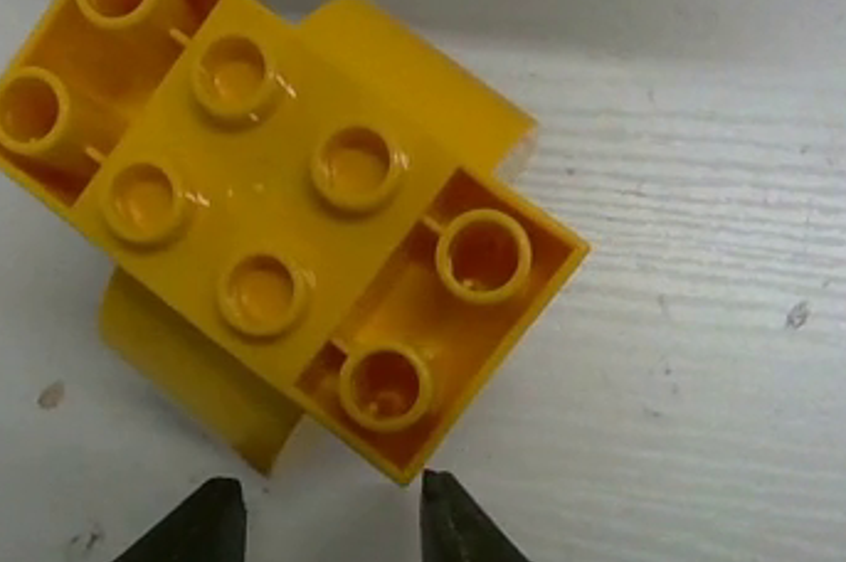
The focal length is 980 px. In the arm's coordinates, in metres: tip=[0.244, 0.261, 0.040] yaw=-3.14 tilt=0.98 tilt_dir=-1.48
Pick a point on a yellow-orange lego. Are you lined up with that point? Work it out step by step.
Yellow-orange lego: at (329, 260)
Spot straight below the gripper: (348, 494)
Gap right in the image: about 0.008 m
Gap up in the image: about 0.026 m
Image right, in the arm's axes = (cos(yaw), sin(yaw)) = (cos(-3.14), sin(-3.14)) = (-1.000, -0.002)
Image up, in the arm's axes = (-sin(yaw), cos(yaw)) = (0.002, -1.000)
Move = gap right * image right + gap up * image up = 0.008 * (-1.000, -0.002) + 0.026 * (0.002, -1.000) = (-0.008, -0.026) m
Goal = tip + move = (0.244, 0.261) + (-0.008, -0.026) = (0.236, 0.235) m
Length of the move = sqrt((-0.008)^2 + (-0.026)^2) = 0.027 m
Lined up (within 0.02 m)? 0.027 >= 0.02, so no
